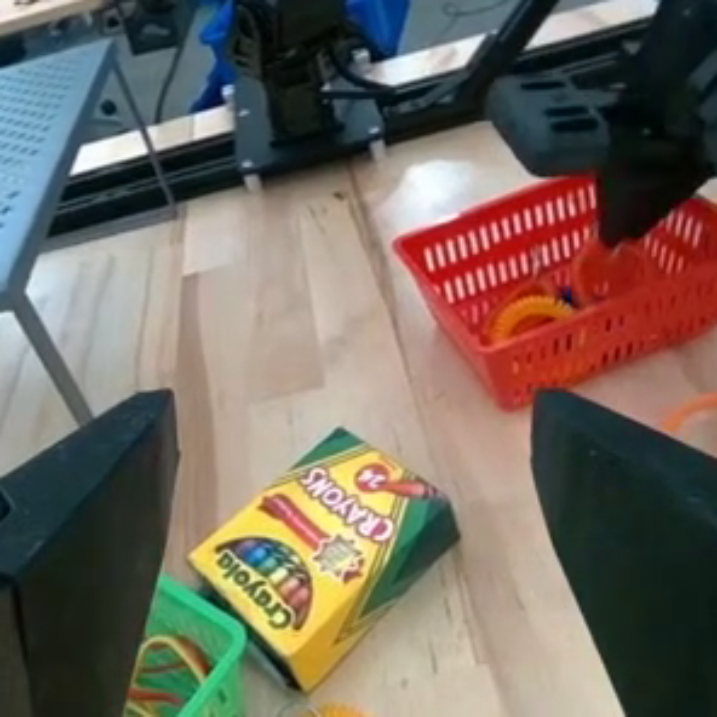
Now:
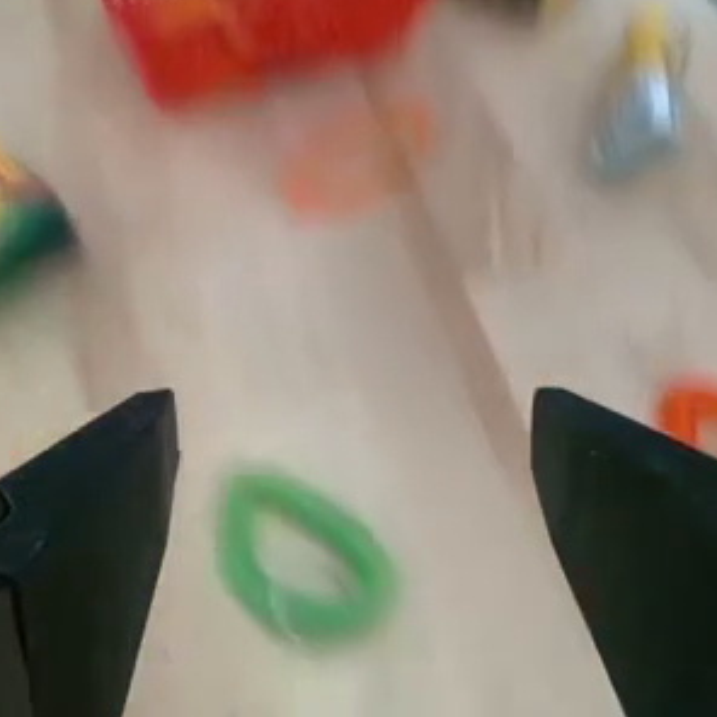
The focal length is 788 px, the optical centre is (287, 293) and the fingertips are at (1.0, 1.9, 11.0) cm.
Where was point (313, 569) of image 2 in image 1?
out of view
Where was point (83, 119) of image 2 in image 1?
[439, 417]
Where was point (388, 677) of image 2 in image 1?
out of view
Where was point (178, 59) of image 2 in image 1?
[514, 367]
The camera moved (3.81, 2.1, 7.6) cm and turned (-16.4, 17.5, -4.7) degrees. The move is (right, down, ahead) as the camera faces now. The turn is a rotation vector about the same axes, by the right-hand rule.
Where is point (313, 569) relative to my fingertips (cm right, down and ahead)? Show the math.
Same point in image 1: out of view, so can't triangulate
Depth by eye ≈ 23.0 cm
Right of the camera = (x - centre x) * depth / focal length = (313 - 287) * 23.0 / 788 = 0.8 cm
Down from the camera = (y - centre y) * depth / focal length = (569 - 293) * 23.0 / 788 = 8.1 cm
From the fingertips = (right, down, depth) - fingertips = (0.8, 8.1, 23.0) - (1.0, 1.9, 11.0) = (-0.2, 6.2, 12.0) cm
Between the fingers? no
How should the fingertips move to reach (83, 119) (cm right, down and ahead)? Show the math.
Same point in image 1: (439, 417)
Lens distortion: small
With the camera's turn undone = (439, 417) rotated by (16.4, -17.5, 4.7) degrees = (193, 190)
Shift in x = 193 - 83 = 110 px
Pixels from centre = 193 - 287 = -94 px
Depth = (focal length * move right - pixels from centre * move ahead) / shift = (788 * 3.81 - (-94) * 7.6) / 110 = (3002.28 - (-714.4)) / 110 = 3716.68 / 110 = 33.8 cm
Right of the camera = (x - centre x) * depth / focal length = (83 - 287) * 33.8 / 788 = -8.8 cm
Down from the camera = (y - centre y) * depth / focal length = (119 - 293) * 33.8 / 788 = -7.5 cm
From the fingertips = (right, down, depth) - fingertips = (-8.8, -7.5, 33.8) - (1.0, 1.9, 11.0) = (-9.8, -9.4, 22.8) cm
Between the fingers? no
